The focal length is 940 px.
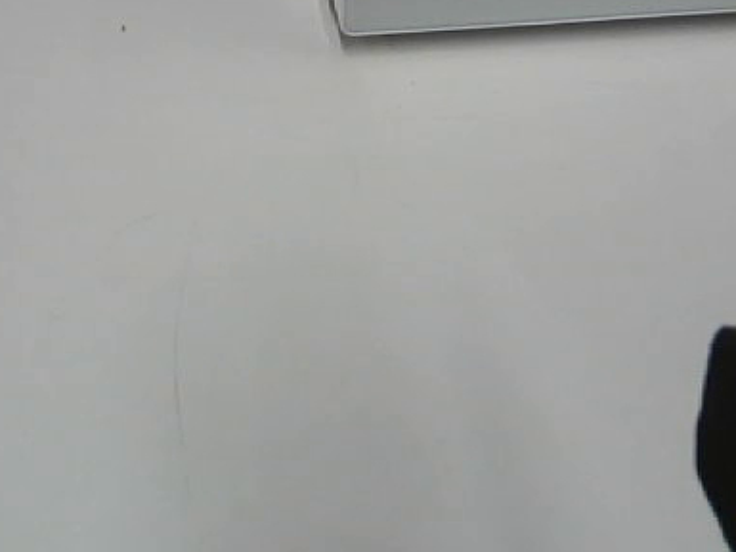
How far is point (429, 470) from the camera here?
0.379 m

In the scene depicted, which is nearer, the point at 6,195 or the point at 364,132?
the point at 6,195

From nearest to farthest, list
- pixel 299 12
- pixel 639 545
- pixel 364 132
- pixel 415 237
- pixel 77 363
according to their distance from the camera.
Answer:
1. pixel 639 545
2. pixel 77 363
3. pixel 415 237
4. pixel 364 132
5. pixel 299 12

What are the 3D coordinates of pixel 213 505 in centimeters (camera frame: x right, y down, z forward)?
(-6.0, 8.8, 36.6)

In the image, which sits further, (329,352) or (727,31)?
(727,31)

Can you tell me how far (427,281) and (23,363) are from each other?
18.1 cm

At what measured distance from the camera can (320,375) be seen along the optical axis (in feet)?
1.326

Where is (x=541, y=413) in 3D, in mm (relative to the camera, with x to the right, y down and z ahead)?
(72, 57, 398)

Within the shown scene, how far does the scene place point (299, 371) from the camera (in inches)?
15.94

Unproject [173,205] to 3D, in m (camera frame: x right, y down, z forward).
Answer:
(-0.096, -0.035, 0.460)

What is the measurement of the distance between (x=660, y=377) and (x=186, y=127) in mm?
265

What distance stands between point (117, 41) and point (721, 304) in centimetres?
35.3

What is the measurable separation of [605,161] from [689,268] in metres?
0.075

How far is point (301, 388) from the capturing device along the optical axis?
0.400 metres

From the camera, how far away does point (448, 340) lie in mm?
418

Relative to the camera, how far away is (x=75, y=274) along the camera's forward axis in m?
0.431

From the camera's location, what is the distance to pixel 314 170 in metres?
0.478

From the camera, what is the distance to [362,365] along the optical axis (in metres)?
0.408

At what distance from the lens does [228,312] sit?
422 mm

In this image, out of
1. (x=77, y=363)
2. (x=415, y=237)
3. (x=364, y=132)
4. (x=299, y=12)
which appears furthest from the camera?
(x=299, y=12)

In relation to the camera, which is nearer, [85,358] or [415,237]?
[85,358]

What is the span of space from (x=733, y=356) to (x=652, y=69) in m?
0.454

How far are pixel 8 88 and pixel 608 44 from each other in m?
0.340
